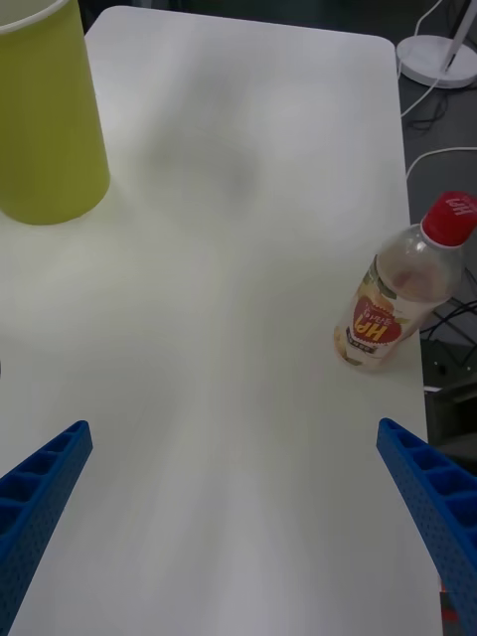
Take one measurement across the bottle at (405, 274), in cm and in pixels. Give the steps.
Actual size ≈ 6.0 cm
Opposite edges: (381, 249), (435, 305)
Size in the image = √((435 - 381)² + (305 - 249)²) = 78 px
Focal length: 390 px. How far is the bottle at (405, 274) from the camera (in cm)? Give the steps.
Depth = focal length · actual size / size in the image = 390 · 6.0 / 78 = 30.0 cm
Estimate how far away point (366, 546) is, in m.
0.337
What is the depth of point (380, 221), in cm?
53.1
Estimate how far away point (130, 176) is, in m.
0.561
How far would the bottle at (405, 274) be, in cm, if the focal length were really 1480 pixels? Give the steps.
Depth = focal length · actual size / size in the image = 1480 · 6.0 / 78 = 113.8 cm
